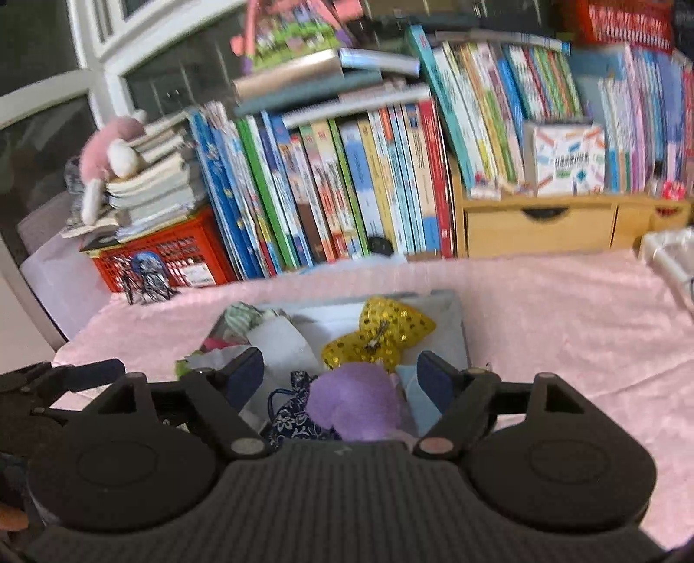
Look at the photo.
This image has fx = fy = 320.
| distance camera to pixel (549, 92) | 34.1 cm. |
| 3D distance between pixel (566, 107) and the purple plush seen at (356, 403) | 48.1 cm. |
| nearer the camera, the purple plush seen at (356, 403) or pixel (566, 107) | The purple plush seen at (356, 403). |
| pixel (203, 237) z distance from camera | 48.1 cm. |
